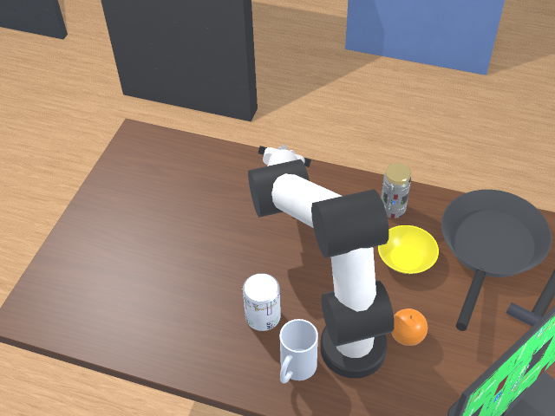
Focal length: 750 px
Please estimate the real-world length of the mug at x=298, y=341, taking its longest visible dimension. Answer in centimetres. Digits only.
12
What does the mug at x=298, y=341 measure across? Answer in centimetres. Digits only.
7
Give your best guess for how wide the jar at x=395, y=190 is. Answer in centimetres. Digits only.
6
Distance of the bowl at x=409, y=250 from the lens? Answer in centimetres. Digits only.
167
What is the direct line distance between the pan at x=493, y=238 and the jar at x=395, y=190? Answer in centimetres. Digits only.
25
